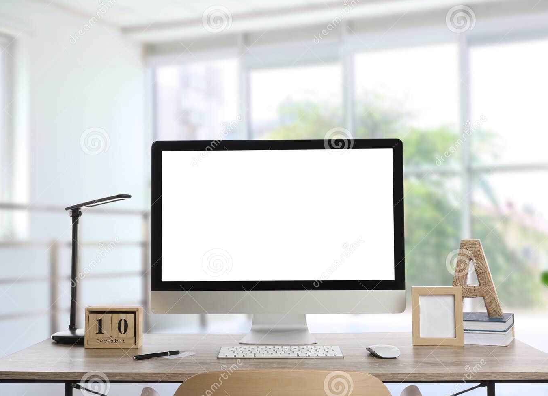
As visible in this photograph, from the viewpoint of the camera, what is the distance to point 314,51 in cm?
549

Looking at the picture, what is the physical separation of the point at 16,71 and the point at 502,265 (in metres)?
4.44

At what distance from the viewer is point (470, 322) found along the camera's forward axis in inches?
54.7

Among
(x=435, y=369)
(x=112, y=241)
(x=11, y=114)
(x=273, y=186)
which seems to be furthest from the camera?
(x=112, y=241)

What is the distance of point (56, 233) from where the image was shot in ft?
14.9

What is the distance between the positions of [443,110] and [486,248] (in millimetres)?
1331

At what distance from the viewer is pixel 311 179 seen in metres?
1.41

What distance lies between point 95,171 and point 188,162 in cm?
402

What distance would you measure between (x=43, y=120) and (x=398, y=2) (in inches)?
126

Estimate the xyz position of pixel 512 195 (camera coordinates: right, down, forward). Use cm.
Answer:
(214, -2, 492)

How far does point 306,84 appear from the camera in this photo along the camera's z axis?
18.0 feet

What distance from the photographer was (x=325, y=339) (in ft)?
4.77

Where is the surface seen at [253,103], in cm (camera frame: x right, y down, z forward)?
(-21, -97, 569)

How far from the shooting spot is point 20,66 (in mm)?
4445

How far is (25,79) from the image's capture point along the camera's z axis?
4438mm

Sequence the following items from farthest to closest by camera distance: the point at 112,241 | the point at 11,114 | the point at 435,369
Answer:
the point at 112,241 > the point at 11,114 > the point at 435,369

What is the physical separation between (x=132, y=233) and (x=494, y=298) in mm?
4643

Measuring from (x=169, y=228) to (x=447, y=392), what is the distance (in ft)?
6.13

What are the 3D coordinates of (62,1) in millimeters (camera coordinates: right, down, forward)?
(-1803, -1674, 4748)

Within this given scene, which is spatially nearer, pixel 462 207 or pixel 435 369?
pixel 435 369

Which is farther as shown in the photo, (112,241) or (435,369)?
(112,241)

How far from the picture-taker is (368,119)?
5.35 metres

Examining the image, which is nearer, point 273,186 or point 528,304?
point 273,186
